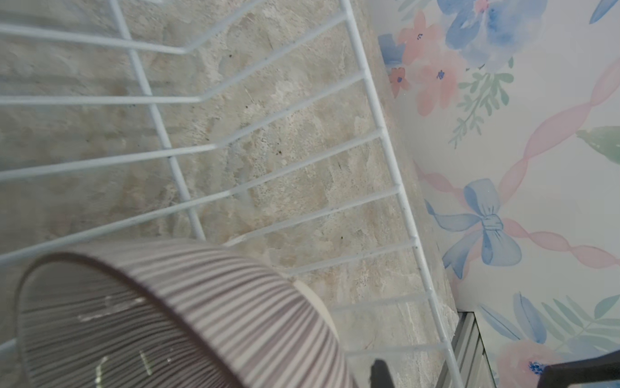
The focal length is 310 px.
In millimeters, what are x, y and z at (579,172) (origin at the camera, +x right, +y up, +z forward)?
(375, 28, 378)

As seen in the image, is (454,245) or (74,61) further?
(454,245)

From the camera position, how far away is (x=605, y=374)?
0.14 meters

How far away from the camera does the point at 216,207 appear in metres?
0.20

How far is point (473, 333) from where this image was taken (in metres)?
0.50

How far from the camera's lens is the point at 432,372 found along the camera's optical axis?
364 millimetres

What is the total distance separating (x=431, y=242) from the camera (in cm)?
43.9

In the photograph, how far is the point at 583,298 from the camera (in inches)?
15.94

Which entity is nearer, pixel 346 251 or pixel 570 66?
pixel 346 251

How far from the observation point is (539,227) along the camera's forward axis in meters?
0.42

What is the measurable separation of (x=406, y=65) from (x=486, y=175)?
215mm

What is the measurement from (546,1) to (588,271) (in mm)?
357

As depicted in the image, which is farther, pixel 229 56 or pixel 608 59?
pixel 608 59

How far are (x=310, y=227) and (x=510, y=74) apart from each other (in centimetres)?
37.6

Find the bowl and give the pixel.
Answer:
(183, 349)

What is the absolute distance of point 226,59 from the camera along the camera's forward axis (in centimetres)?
23.5

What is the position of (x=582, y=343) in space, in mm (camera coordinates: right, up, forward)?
(427, -219, 419)

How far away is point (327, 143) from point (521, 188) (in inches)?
13.13
